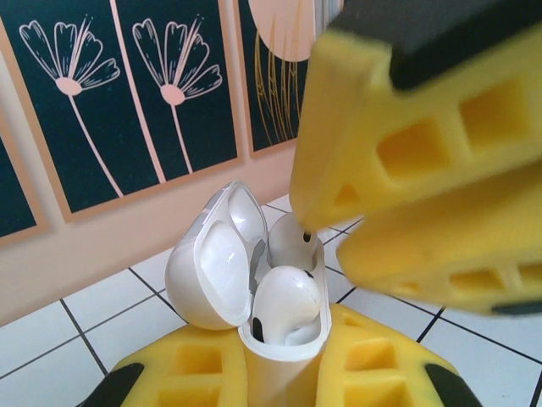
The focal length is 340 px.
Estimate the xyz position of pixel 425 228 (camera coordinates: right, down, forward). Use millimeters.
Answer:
(32, 5, 68)

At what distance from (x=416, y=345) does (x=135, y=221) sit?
528mm

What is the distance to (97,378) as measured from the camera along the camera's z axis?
1.130ft

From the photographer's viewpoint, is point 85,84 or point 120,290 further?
point 120,290

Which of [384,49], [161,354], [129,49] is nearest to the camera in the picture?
[384,49]

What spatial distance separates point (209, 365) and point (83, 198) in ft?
1.571

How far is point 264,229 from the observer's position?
10.9 cm

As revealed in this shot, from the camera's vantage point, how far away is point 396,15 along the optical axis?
1.93 inches

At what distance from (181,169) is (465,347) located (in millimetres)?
471

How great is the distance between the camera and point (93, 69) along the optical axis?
447mm

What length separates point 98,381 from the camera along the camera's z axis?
34.0cm

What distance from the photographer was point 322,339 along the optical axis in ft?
0.229

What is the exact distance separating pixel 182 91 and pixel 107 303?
1.124 feet

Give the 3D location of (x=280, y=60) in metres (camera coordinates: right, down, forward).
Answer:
(0.023, -0.295, 0.680)

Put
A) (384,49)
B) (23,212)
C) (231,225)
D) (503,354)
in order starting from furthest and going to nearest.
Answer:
(23,212) > (503,354) > (231,225) > (384,49)

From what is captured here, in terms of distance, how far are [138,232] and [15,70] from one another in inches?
10.56

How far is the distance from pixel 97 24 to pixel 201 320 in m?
0.501

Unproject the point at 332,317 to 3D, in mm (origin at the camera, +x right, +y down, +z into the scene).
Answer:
(15, 26, 78)

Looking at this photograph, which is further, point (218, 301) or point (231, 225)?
point (231, 225)

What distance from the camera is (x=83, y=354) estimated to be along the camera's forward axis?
0.375m

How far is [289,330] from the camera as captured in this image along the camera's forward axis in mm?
73

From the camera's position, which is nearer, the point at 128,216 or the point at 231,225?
the point at 231,225

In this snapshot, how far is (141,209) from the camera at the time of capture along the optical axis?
53.9 centimetres
